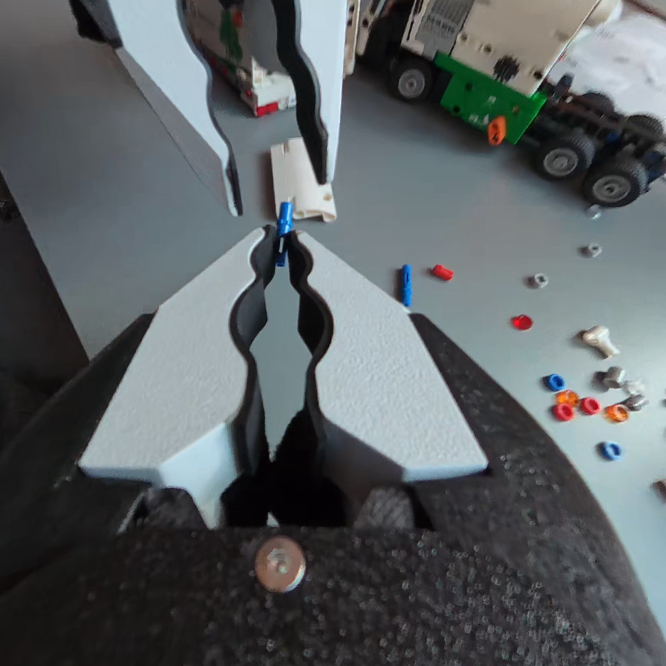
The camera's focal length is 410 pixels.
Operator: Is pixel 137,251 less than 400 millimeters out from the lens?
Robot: yep
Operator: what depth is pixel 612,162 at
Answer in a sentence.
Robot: It's roughly 255 millimeters from the lens.
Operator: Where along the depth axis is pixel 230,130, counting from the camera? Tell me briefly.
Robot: About 244 millimeters from the camera.
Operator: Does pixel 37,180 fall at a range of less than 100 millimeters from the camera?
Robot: nope
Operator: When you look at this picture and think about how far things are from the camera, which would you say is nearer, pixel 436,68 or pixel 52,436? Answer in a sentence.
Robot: Pixel 52,436 is closer to the camera.
